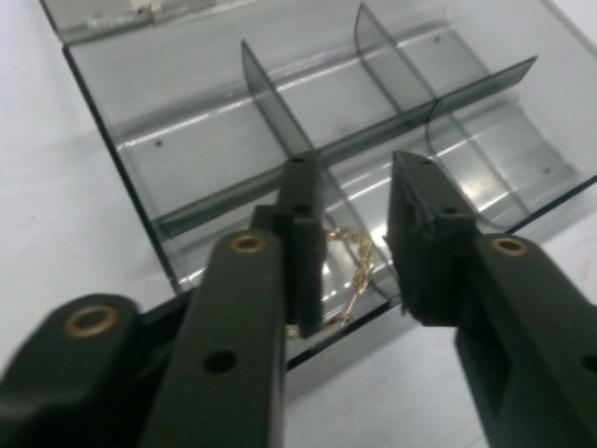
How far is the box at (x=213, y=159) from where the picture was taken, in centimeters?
17 centimeters
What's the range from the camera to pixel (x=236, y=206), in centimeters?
16 centimeters
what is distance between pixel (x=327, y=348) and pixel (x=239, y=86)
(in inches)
5 inches
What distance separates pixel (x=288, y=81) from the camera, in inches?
8 inches
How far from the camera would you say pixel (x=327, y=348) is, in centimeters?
14 centimeters
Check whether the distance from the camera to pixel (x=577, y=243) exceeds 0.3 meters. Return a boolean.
false
